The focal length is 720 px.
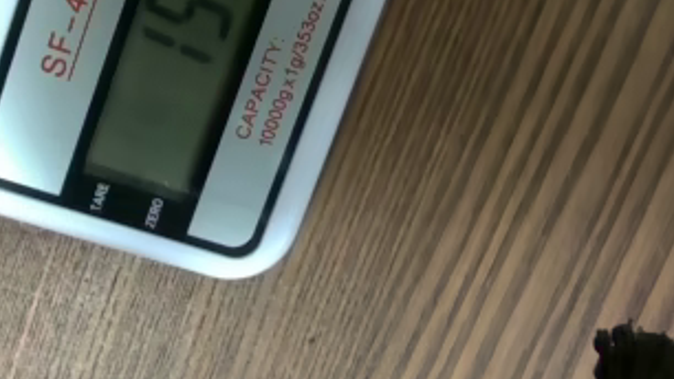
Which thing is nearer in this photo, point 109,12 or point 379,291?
point 109,12

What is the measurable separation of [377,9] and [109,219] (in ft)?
0.21

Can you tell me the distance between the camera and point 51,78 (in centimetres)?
12.3

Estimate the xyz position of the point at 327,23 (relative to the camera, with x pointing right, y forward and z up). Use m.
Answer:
(-0.002, 0.131, 0.031)

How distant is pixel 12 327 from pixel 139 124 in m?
0.06

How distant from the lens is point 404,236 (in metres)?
0.16

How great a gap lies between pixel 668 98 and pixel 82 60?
0.12m

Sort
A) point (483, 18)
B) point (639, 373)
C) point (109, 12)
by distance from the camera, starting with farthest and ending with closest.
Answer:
point (483, 18) → point (109, 12) → point (639, 373)

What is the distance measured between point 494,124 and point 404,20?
1.18 inches

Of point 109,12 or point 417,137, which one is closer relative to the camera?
point 109,12

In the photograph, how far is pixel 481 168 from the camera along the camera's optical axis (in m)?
0.16

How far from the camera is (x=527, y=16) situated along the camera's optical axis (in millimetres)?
151

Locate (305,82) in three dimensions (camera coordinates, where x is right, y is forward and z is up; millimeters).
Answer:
(-6, 133, 20)

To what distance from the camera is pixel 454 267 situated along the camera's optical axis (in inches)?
6.41

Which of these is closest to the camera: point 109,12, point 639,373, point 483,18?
point 639,373

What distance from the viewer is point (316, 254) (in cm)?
15.9

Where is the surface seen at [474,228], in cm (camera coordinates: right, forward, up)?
(3.0, 16.1, -0.8)

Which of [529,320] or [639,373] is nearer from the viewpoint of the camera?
[639,373]

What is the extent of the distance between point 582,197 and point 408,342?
50 mm

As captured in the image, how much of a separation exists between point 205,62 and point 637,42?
0.304ft

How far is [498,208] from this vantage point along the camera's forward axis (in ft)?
0.53

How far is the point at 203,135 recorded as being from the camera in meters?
0.13

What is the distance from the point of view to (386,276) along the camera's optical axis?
16.2cm
